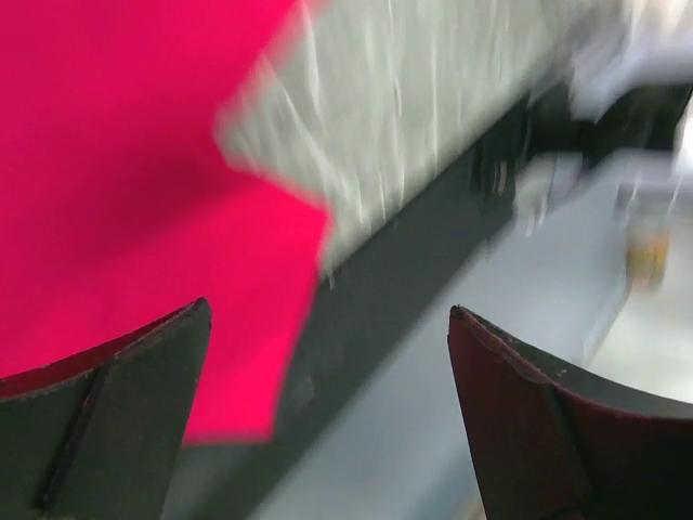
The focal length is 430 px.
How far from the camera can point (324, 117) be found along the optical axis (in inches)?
11.47

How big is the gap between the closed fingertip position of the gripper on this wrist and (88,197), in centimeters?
14.4

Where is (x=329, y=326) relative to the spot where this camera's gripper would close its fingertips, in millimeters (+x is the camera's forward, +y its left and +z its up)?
(184, 6, -32)

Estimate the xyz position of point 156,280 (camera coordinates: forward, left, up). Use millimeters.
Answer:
(239, 107, -10)

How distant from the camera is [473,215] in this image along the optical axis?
1.430 ft

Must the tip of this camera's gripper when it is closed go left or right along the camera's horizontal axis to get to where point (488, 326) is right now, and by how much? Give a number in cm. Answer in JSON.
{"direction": "right", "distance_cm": 4.7}

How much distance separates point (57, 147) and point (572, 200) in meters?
0.605

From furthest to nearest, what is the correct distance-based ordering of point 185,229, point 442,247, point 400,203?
point 442,247, point 400,203, point 185,229

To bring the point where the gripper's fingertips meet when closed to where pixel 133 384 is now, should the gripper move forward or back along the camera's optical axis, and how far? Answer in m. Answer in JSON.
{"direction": "back", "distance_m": 0.053}

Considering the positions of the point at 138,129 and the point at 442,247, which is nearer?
the point at 138,129

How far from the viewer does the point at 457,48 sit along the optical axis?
14.43 inches

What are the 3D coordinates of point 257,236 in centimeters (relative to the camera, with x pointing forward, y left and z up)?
(27.6, 5.7, 1.7)

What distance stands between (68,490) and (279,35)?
255 millimetres

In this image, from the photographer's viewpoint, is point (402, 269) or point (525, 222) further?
point (525, 222)

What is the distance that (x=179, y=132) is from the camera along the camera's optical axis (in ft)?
0.755

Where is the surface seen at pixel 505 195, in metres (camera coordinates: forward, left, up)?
(0.463, -0.176, 0.074)

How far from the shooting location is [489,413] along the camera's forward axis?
10.6 centimetres

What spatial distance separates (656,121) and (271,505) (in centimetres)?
44.4

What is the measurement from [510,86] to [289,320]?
1.085ft

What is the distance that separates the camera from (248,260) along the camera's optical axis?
0.905 feet

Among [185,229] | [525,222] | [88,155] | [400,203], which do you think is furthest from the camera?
[525,222]

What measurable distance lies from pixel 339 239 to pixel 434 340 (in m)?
0.179

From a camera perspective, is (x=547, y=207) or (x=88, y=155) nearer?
(x=88, y=155)

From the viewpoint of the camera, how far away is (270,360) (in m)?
0.304

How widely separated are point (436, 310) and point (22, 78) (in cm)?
36.2

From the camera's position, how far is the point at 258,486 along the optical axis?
1.053 ft

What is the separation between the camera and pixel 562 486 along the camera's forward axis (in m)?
0.071
